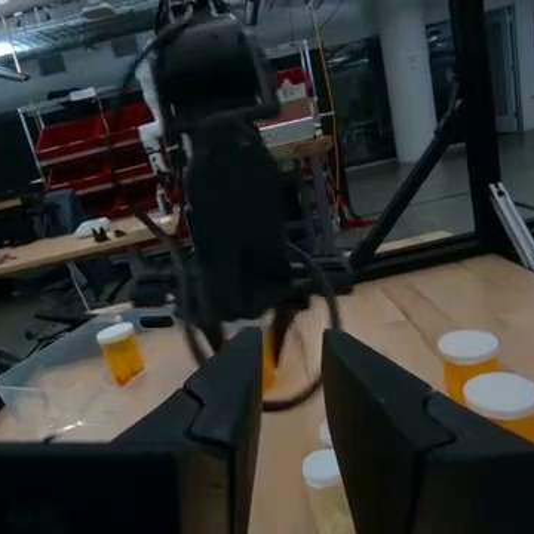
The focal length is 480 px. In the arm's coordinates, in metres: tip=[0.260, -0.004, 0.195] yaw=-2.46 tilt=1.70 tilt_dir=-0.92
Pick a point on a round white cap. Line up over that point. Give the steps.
Round white cap: pixel (321, 467)
Spot straight below the gripper: below the picture
Offset right in the picture ~ -0.002 m
Offset up in the picture ~ 0.151 m
Picture right, in the arm's axes = (cos(yaw), sin(yaw)) = (cos(-2.46), sin(-2.46)) = (-0.777, -0.630)
Picture up, in the arm's axes = (-sin(yaw), cos(yaw)) = (0.630, -0.777)
Move = offset right * picture right + offset up * picture up = -0.002 * (-0.777, -0.630) + 0.151 * (0.630, -0.777) = (0.097, -0.116) m
Target = tip + move = (0.260, -0.004) + (0.097, -0.116) = (0.357, -0.120) m
Length of the move = sqrt(0.097**2 + (-0.116)**2) = 0.151 m
Lined up already (within 0.02 m)? 0.151 >= 0.02, so no
